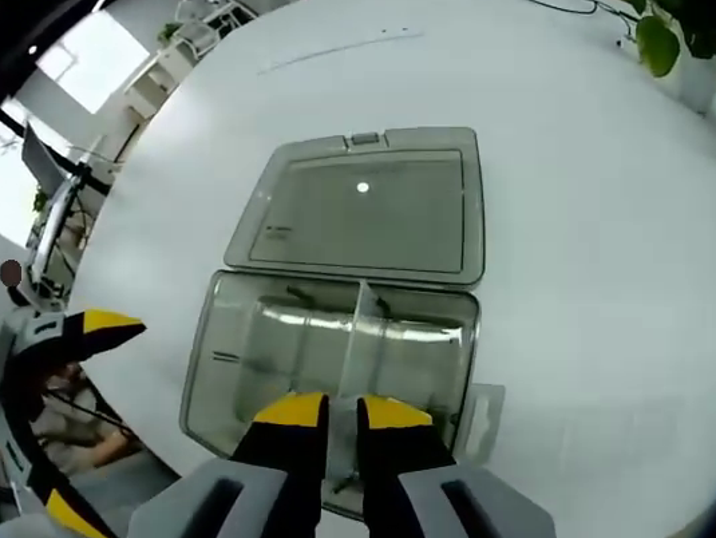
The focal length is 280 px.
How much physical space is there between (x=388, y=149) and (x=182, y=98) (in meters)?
0.676

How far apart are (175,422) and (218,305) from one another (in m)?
0.143

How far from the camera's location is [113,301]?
302 mm

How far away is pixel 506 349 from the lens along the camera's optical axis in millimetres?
142

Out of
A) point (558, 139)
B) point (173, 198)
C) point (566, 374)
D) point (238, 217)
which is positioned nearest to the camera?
point (566, 374)

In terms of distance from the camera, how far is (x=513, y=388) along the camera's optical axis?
13.3 centimetres

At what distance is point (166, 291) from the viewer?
0.256 metres

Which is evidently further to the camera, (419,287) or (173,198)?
(173,198)

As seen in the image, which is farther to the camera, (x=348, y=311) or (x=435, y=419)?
(x=348, y=311)

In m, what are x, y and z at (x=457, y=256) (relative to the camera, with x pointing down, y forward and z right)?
(-0.007, 0.143, 0.052)

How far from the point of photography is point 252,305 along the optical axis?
0.650 ft

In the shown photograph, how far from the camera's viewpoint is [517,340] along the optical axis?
0.142m

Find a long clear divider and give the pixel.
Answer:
[304, 321]

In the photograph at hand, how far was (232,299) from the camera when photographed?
0.178 m

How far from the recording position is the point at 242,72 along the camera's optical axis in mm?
427

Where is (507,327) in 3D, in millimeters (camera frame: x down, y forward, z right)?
(34, 147, 88)

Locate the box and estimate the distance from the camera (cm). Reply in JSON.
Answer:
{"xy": [216, 359], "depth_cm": 16.9}

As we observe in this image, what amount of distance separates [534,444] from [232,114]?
50.5 centimetres

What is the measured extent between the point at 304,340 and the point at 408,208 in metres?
0.109
